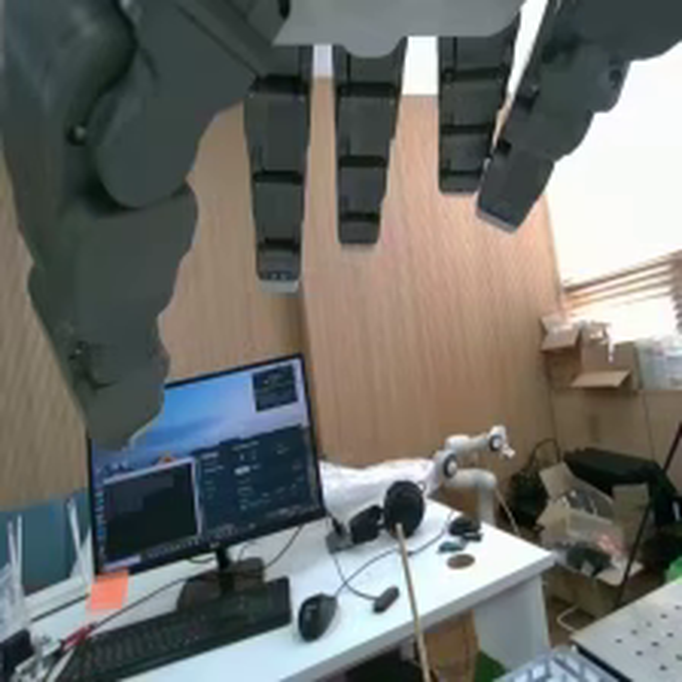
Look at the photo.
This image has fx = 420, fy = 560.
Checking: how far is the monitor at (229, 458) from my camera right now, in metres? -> 1.043 m.
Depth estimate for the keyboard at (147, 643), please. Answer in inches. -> 32.1 in.
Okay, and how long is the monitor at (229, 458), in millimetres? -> 532 mm.
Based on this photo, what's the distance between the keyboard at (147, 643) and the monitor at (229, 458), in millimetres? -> 338 mm.
